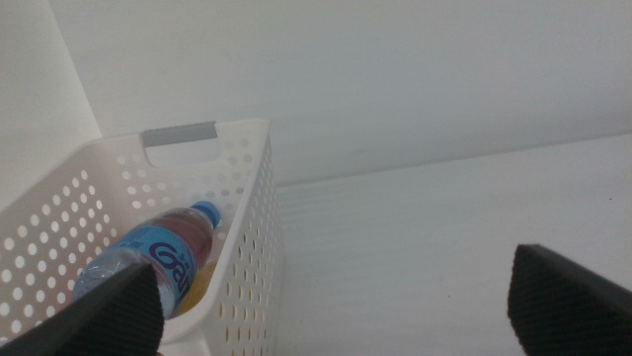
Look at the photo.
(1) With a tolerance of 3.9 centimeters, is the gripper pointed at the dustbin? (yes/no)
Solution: No
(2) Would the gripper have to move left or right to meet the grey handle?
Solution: left
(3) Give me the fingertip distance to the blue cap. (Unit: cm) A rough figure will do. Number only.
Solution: 33
